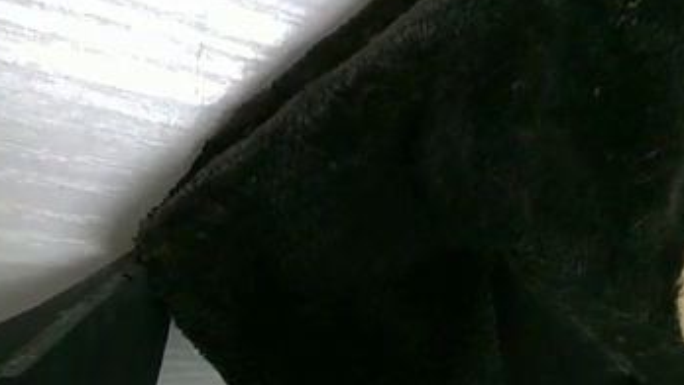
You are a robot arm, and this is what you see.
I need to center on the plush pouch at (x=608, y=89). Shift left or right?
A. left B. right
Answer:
B.
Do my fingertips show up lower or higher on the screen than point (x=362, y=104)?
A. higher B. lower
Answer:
B.
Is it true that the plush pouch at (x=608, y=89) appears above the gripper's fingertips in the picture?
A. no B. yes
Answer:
B.
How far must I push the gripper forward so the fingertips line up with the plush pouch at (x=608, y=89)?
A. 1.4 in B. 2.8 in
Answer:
A.
